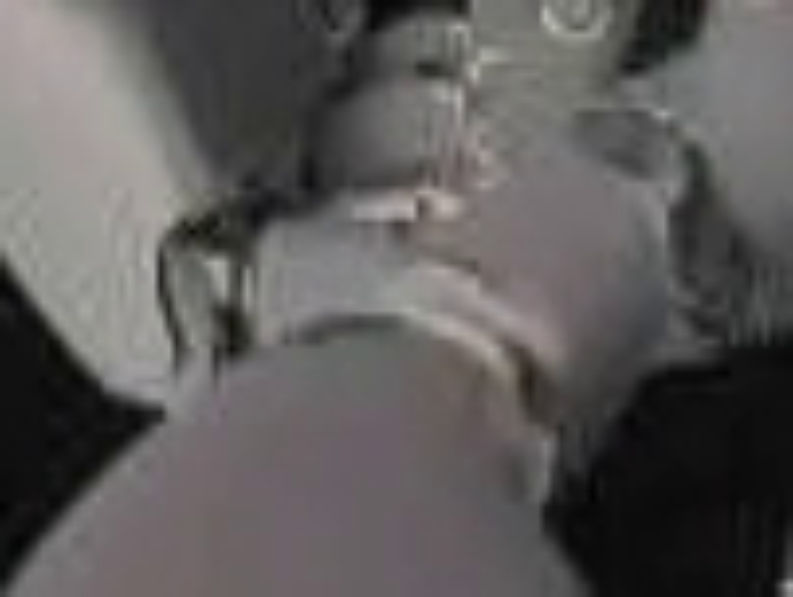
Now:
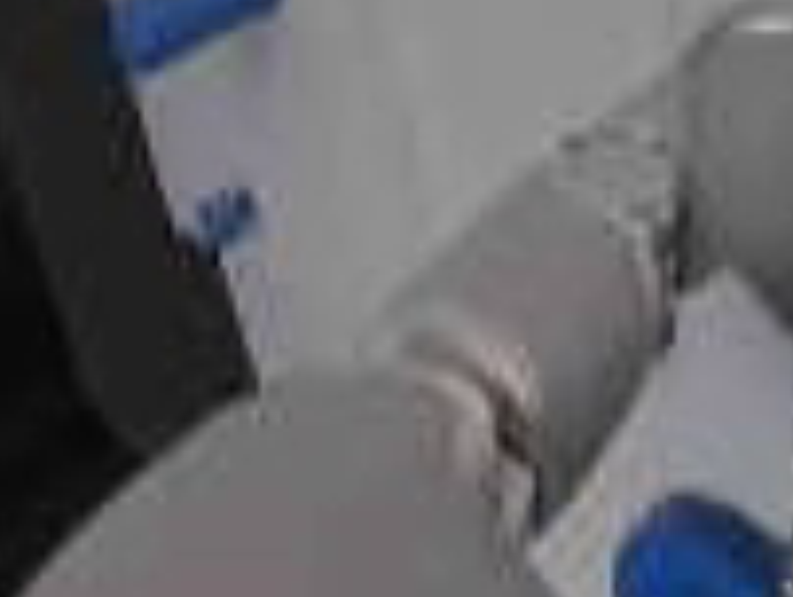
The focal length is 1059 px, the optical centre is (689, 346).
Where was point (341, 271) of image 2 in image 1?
out of view
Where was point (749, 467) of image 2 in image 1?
out of view
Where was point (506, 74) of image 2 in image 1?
out of view
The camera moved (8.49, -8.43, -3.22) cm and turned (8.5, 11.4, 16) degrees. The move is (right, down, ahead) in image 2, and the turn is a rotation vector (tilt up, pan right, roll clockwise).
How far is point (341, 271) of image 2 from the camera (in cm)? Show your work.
Match in image 1: out of view, so can't triangulate
Depth by eye ≈ 26.3 cm
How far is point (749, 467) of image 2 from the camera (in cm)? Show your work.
Match in image 1: out of view, so can't triangulate
Depth by eye ≈ 20.5 cm
